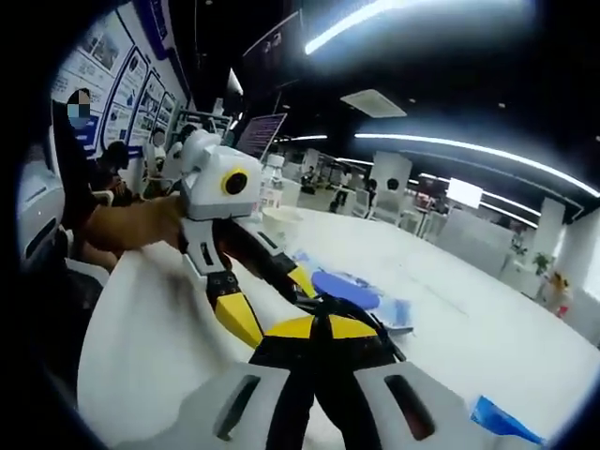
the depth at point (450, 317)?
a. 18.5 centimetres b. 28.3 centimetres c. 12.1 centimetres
b.
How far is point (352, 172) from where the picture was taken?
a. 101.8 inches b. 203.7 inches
b.
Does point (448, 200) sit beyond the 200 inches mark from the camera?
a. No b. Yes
a.
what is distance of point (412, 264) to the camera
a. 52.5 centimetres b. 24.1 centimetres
a.
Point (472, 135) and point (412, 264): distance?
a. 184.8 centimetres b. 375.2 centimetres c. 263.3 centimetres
b.
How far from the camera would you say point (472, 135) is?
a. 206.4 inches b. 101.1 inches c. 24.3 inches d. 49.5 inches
b.
